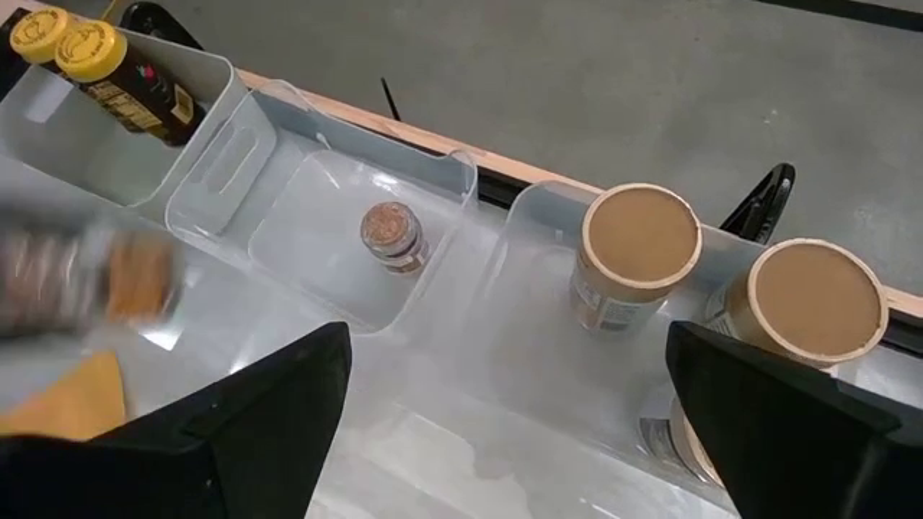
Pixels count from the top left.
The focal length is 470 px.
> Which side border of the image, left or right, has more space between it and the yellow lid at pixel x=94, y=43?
Right
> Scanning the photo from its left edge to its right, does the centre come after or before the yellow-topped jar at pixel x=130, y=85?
After
